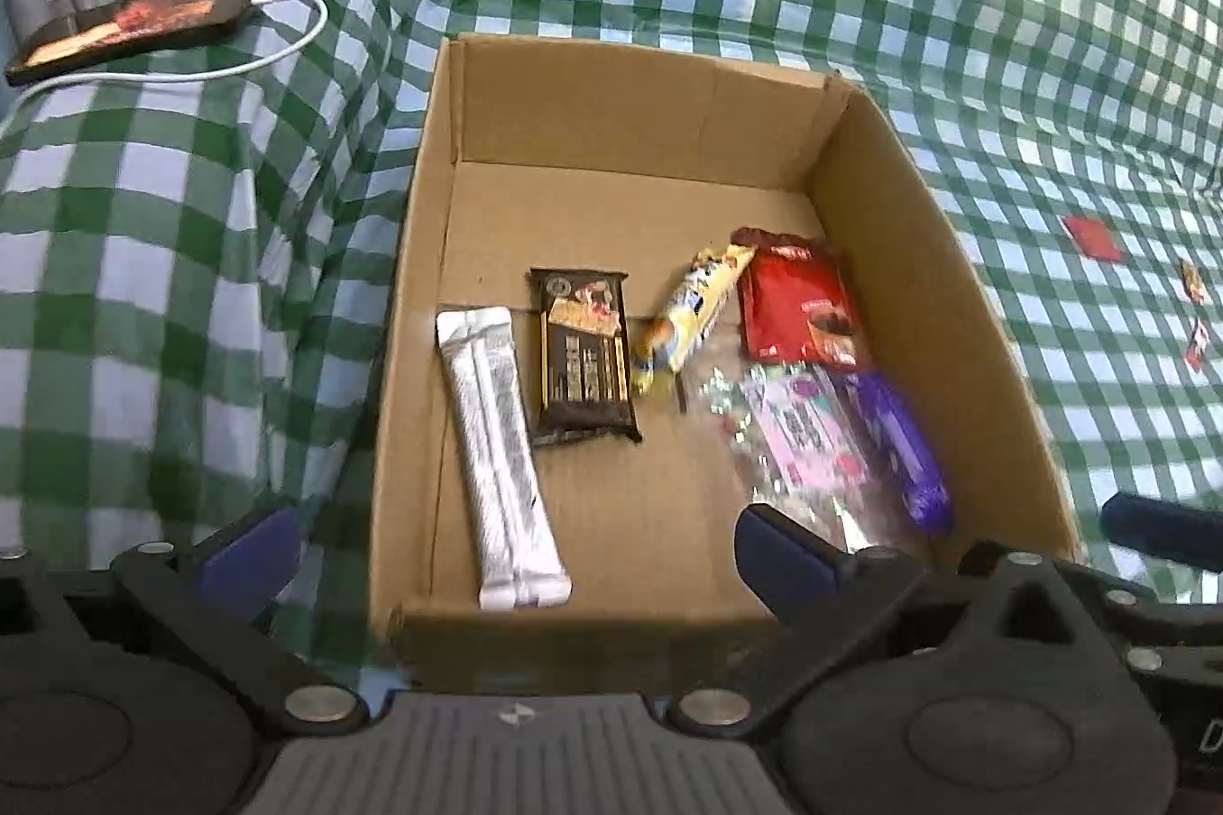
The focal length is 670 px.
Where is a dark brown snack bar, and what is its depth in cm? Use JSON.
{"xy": [582, 306], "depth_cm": 36.6}
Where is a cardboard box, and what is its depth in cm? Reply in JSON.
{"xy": [562, 151], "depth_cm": 45.3}
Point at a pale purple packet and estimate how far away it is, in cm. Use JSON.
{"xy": [878, 404], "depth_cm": 32.9}
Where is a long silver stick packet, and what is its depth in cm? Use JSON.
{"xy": [521, 571], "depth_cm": 28.3}
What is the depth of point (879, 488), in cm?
30.6
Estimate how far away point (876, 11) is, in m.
0.573
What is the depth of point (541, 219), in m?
0.430
